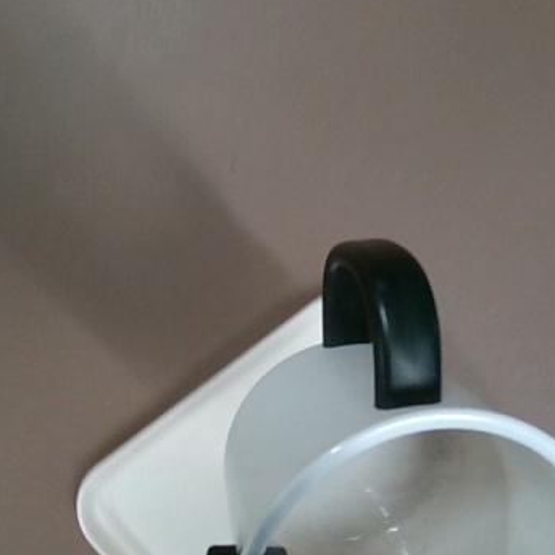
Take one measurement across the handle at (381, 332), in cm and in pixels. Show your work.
Actual span ≈ 4.1 cm
Edge pixels: (381, 239), (381, 408)
Apparent span = 408 − 239 = 169 px
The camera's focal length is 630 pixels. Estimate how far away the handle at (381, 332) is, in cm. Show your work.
Distance = focal length × actual span / apparent span = 630 × 4.1 / 169 = 15.3 cm
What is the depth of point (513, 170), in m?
0.341
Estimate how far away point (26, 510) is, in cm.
37.7
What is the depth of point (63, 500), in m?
0.376
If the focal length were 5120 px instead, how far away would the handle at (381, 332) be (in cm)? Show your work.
Distance = focal length × actual span / apparent span = 5120 × 4.1 / 169 = 124.2 cm
